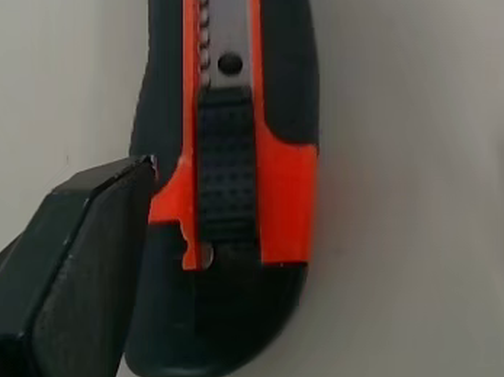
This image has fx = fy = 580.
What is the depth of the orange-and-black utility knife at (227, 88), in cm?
11.6
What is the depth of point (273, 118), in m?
0.111
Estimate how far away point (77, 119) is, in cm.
12.9
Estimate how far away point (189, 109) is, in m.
0.111
